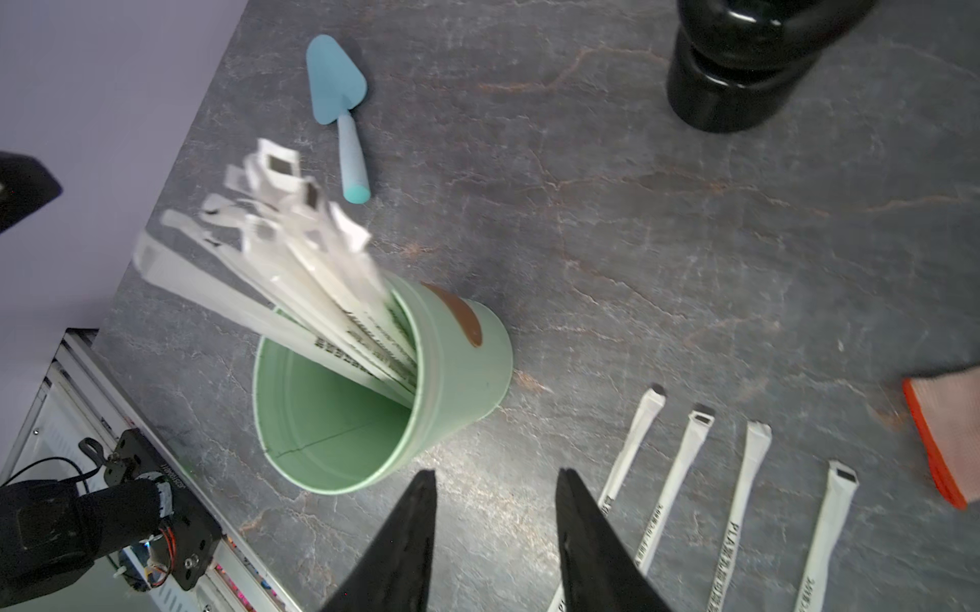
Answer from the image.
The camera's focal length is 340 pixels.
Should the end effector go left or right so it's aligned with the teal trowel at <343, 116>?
Left, no doubt.
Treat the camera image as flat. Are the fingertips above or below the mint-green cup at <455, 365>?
In the camera image, the fingertips are below the mint-green cup at <455, 365>.
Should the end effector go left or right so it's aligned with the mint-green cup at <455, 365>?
Left, no doubt.
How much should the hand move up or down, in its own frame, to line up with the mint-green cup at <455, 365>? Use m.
Move 0.03 m down.
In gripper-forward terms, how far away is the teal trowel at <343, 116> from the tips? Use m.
Approximately 0.36 m.
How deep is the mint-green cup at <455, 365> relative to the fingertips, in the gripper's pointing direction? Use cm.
9 cm in the pointing direction.
